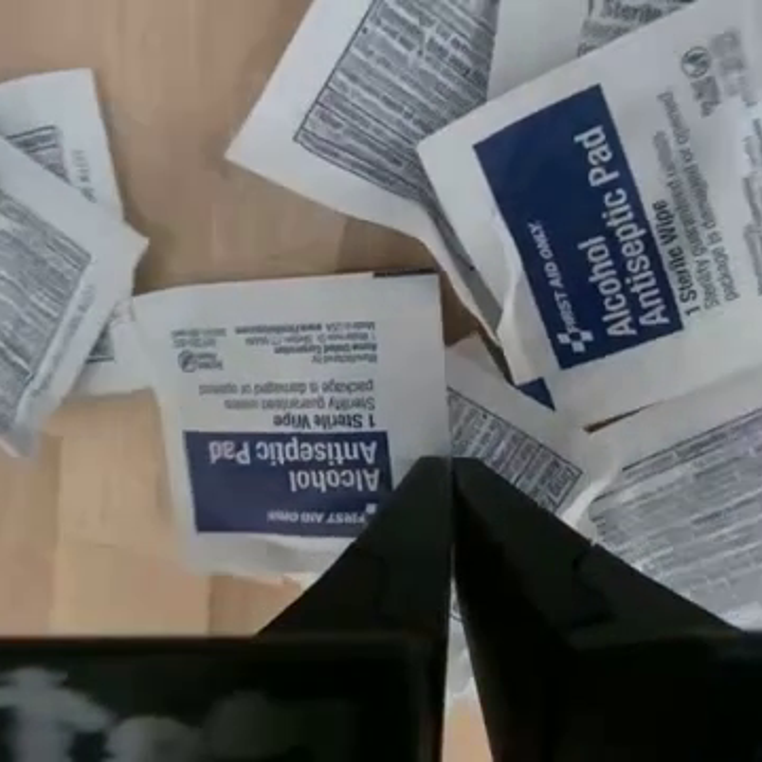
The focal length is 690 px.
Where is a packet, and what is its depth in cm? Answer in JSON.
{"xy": [629, 183], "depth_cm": 9.8}
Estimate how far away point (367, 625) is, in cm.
5.8
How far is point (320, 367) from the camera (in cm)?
11.2
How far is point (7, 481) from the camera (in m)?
0.129
